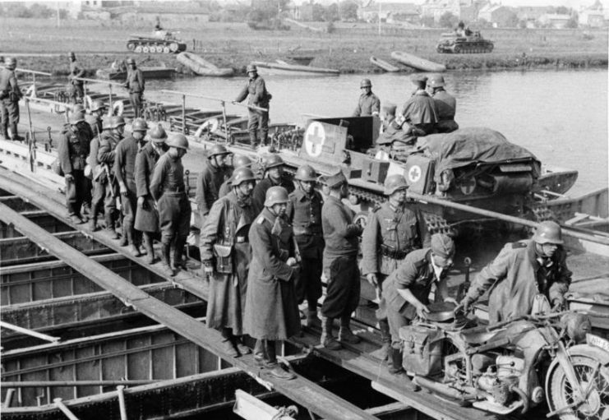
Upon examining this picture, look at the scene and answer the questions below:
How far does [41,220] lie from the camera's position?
15.0 metres

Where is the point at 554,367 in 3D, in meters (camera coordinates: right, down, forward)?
(1.91, 1.21, 6.59)

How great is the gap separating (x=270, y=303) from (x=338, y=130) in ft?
20.7

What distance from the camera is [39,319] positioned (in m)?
10.8

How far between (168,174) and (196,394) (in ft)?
9.86

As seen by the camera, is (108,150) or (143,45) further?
(143,45)

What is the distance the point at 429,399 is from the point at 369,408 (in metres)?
2.27

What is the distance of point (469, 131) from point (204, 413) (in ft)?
18.7

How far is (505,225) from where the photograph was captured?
44.1 ft

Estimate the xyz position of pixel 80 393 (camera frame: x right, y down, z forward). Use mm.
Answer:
(-2516, 2055, 9648)

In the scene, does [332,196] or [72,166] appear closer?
[332,196]

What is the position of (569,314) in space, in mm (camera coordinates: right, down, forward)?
(2053, 810, 6676)

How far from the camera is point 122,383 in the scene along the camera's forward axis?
880cm

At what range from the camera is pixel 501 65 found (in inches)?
2447

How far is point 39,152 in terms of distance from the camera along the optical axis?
56.0 feet

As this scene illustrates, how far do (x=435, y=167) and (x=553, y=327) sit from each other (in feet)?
17.1

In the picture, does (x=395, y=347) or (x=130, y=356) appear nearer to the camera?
(x=395, y=347)

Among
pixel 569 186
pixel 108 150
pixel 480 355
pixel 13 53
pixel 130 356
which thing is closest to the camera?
pixel 480 355

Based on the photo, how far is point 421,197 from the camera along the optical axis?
1128 centimetres

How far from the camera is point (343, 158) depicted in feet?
44.2

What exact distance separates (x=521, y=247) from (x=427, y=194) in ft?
14.4

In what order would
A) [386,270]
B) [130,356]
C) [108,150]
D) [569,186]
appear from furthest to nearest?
[569,186] > [108,150] > [130,356] > [386,270]

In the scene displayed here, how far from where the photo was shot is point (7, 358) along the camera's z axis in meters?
9.26
